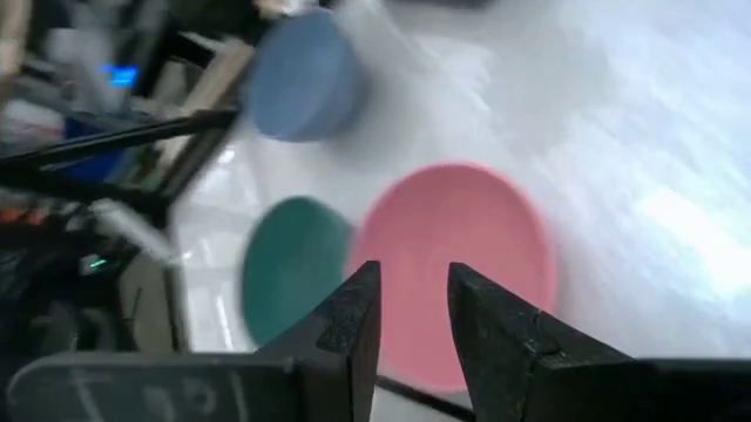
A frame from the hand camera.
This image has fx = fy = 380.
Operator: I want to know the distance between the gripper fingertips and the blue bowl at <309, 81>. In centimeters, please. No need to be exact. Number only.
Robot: 41
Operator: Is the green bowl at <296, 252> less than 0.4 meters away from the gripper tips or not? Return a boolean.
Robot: true
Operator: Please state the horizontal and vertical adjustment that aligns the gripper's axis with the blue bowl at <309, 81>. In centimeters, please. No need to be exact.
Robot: 10 left, 4 up
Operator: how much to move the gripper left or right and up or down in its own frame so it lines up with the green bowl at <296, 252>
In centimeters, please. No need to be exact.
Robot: 10 left, 12 down
